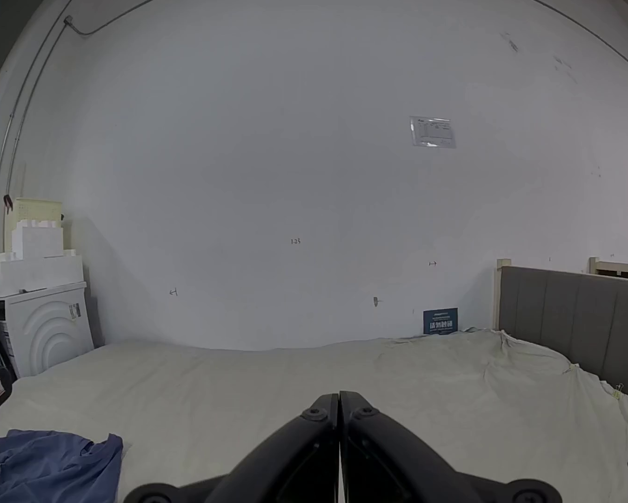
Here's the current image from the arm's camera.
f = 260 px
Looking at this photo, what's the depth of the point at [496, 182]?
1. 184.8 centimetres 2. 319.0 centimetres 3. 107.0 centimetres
3.
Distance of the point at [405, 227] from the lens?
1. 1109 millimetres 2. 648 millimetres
1.
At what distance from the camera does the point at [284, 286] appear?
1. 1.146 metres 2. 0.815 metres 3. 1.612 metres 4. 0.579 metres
1.
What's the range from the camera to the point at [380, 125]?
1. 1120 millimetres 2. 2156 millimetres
1.
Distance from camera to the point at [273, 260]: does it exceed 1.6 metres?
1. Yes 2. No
2.
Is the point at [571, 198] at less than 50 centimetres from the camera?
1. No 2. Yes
1.
